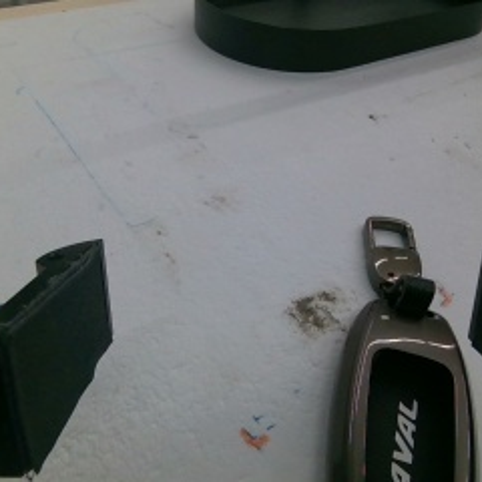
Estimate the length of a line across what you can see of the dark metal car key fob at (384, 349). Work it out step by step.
True span ≈ 3.7 cm
Edges: (344, 349), (458, 349)
Span in the image = 458 - 344 = 114 px
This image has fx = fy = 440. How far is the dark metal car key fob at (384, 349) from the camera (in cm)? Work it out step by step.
Distance = focal length * true span / span in the image = 440 * 3.7 / 114 = 14.3 cm
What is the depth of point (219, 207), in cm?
20.8
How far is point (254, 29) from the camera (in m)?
0.294
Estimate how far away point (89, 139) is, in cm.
23.9
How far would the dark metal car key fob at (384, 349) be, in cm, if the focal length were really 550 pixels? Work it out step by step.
Distance = focal length * true span / span in the image = 550 * 3.7 / 114 = 17.9 cm
